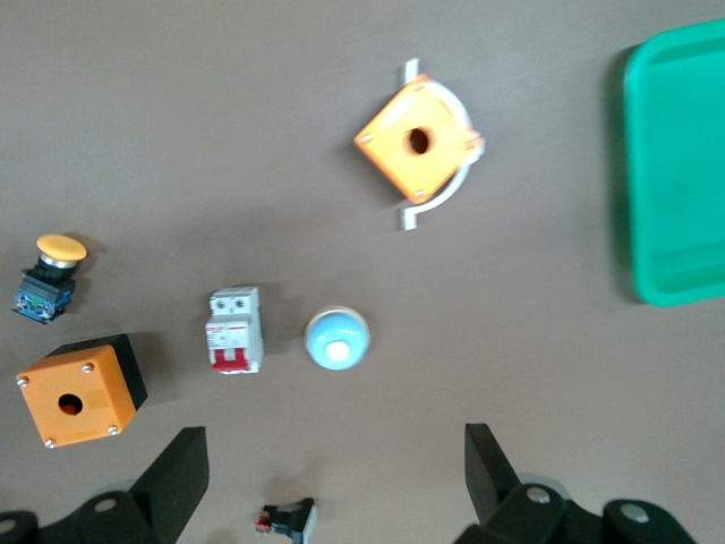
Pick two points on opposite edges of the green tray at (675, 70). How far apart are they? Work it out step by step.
Physical span ≈ 25.9 cm
Opposite edges: (674, 30), (674, 304)
Span in pixels = 304 − 30 = 274 px
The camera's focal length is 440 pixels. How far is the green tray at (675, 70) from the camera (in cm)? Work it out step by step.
Distance from the camera = focal length × physical span / span in pixels = 440 × 25.9 / 274 = 41.6 cm
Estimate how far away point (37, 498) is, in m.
0.48
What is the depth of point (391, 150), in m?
0.36
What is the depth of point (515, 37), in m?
0.40
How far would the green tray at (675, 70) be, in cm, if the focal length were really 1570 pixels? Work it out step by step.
Distance from the camera = focal length × physical span / span in pixels = 1570 × 25.9 / 274 = 148.4 cm
